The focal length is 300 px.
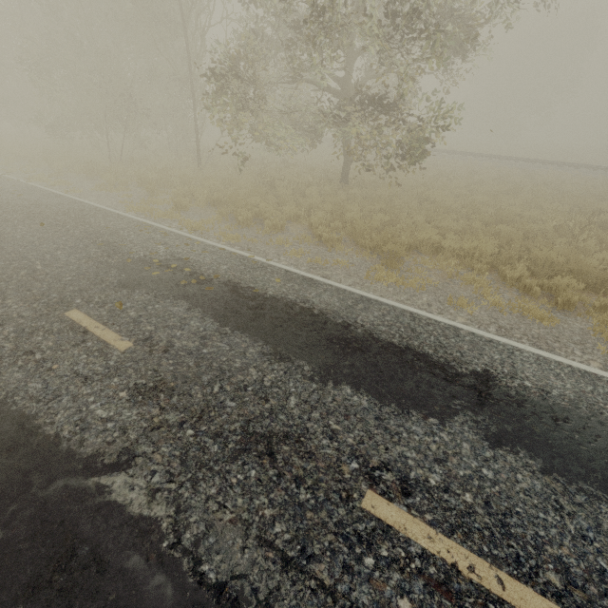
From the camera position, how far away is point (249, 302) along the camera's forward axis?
5.37 metres

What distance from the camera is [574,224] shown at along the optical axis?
10.3m

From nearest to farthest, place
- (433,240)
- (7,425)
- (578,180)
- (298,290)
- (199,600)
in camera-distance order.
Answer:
(199,600)
(7,425)
(298,290)
(433,240)
(578,180)

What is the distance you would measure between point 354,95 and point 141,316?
11.6 meters

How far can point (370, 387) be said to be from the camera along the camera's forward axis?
3848 mm

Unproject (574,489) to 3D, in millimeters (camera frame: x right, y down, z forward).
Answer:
(2582, 1774, 2904)

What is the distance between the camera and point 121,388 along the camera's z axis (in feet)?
11.8

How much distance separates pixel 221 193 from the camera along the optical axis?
39.0 ft

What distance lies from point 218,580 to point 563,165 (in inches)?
1267

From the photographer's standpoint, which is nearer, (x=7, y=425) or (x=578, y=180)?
(x=7, y=425)

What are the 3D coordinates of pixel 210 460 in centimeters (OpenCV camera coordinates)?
(-90, 151, 294)

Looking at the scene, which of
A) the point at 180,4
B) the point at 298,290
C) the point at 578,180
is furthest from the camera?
the point at 578,180

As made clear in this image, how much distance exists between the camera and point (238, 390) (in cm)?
366

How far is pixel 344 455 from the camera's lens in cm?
305

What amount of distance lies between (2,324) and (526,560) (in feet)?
22.1

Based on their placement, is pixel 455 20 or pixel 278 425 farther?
pixel 455 20

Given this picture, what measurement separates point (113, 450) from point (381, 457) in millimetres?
2641

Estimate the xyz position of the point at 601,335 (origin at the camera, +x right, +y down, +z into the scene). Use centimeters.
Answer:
(540, 58, 551)

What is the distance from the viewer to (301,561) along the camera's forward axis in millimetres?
2320

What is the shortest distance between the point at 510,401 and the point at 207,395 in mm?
3741

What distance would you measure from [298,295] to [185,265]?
262cm

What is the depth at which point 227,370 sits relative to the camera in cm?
392

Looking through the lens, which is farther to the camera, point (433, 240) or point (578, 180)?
point (578, 180)
